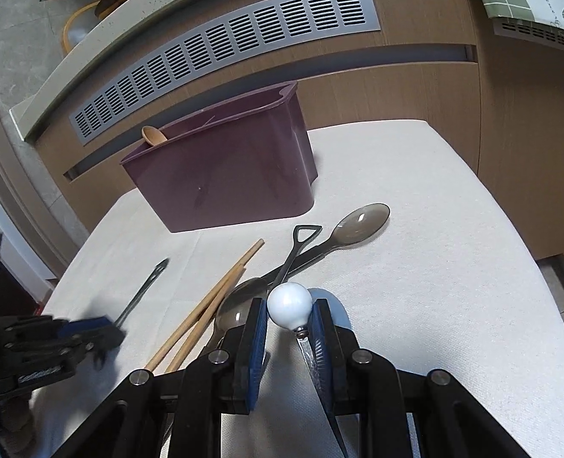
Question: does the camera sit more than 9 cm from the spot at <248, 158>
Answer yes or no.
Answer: yes

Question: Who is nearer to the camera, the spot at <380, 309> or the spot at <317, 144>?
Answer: the spot at <380, 309>

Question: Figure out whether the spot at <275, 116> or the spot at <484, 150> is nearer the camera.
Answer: the spot at <275, 116>

